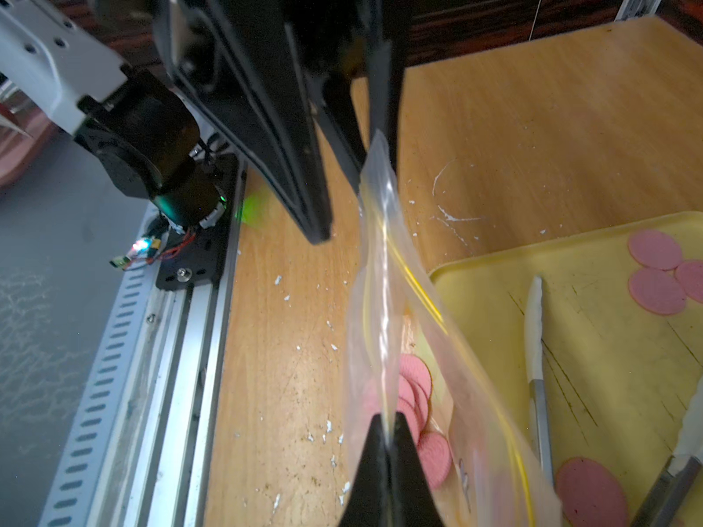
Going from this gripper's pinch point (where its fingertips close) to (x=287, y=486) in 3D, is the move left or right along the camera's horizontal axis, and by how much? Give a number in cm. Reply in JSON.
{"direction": "left", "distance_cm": 5.9}

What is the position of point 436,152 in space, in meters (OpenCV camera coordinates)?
(0.115, -0.138, 0.382)

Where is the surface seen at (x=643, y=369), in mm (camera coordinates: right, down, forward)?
(235, 79, 214)

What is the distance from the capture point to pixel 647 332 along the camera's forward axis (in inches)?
8.89

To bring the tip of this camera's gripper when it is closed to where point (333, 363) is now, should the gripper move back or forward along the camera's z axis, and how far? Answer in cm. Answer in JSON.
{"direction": "forward", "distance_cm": 18.0}

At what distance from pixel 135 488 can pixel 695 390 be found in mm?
447

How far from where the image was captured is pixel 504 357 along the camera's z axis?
9.54 inches

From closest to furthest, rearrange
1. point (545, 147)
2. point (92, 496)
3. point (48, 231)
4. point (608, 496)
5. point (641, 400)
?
point (608, 496), point (641, 400), point (92, 496), point (545, 147), point (48, 231)

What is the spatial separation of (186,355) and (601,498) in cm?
35.9

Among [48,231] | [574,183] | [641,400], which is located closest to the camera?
[641,400]

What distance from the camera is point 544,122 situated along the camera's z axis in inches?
14.57

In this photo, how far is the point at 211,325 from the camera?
12.67 inches

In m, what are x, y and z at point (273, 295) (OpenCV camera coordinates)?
(-0.081, 0.031, 0.325)

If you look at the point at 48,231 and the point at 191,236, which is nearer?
the point at 191,236

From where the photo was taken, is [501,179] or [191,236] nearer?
[501,179]

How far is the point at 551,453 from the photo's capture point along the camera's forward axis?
19.8 cm

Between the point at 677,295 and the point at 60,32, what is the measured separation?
53.7 cm

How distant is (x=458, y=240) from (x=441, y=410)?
0.16 metres

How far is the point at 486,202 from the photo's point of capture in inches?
12.86

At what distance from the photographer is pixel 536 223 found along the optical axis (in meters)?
0.30

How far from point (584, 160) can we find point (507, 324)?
23.0cm

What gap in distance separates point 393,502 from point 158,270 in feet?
1.23

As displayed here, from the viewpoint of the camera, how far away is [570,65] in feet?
1.38

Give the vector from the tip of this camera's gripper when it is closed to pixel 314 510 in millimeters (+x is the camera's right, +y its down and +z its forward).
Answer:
(-37, 121, 129)

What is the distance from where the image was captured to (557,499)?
0.19 metres

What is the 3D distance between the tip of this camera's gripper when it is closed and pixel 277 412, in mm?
198

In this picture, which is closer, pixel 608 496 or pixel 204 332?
pixel 608 496
